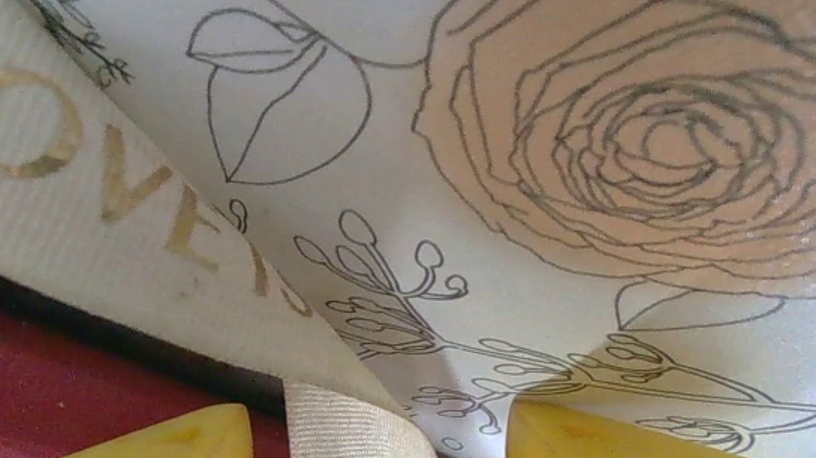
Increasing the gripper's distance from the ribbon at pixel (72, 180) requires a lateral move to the right.
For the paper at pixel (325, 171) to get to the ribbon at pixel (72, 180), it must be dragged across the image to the left.
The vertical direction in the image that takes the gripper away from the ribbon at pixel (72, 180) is down.
